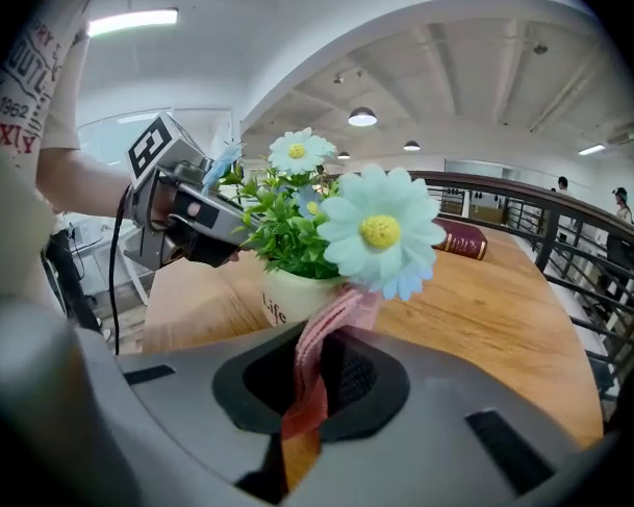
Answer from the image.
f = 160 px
**the depth at the spot at (x=200, y=173)? No need to be exact. Reply in plain English.**
About 6in from the camera.

**I'd like the distance from the camera to the spot at (x=196, y=244). No need to be exact. Reply in plain English.**
It's 6in away.

**In this image, which is closer: the spot at (x=376, y=144) or the spot at (x=453, y=182)? Reply in plain English.**
The spot at (x=453, y=182) is nearer.

**Please report the distance between the lens and the spot at (x=446, y=285). No need to be exact. Reply in plain English.**
8in.

**depth check: the spot at (x=387, y=308) beyond the spot at (x=353, y=274)?**
Yes

**how far is it the spot at (x=387, y=308) to the spot at (x=453, y=182)
No need to be exact. Reply in plain English.**
32in

